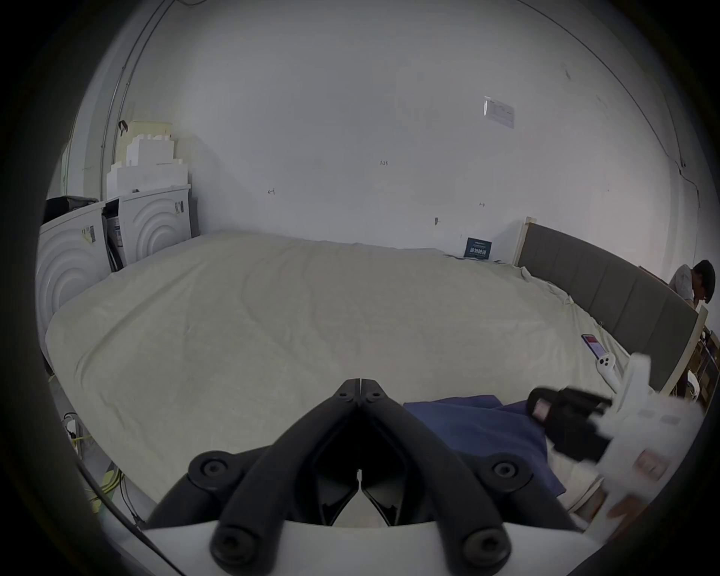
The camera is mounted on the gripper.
Q1. How do the point at <347, 258> and the point at <440, 331> compare, which is closer to the camera?
A1. point at <440, 331>

Q2. The point at <443, 269> vs the point at <250, 344>: how much deeper into the scene is the first? I need it in centimeters. Number only.
A2. 50

Q3. Need to know the nearer one: the point at <230, 310> or the point at <244, 198>.
A3. point at <230, 310>

Q4. Is the gap between the camera and the point at <324, 269> smaller than 60 cm?
A4. No

